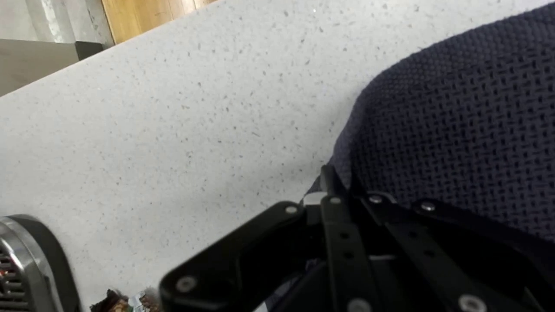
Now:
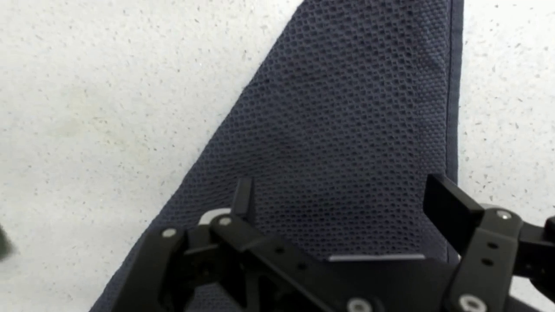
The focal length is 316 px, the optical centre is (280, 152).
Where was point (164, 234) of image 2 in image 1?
on the gripper
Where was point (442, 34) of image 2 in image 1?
out of view
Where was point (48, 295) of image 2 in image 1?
out of view
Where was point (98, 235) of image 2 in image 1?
out of view
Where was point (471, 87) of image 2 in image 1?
out of view
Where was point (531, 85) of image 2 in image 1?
out of view
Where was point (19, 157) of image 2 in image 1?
out of view
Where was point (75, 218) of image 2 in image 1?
out of view
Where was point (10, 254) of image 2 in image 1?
out of view
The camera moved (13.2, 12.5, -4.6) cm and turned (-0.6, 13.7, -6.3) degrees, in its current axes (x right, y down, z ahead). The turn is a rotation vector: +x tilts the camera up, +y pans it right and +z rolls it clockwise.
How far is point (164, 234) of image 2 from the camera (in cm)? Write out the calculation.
In image 1: it moves with the camera, so can't triangulate
Estimated depth ~ 10.6 cm
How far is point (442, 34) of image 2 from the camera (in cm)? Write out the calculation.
In image 1: out of view, so can't triangulate
Estimated depth ~ 19.2 cm
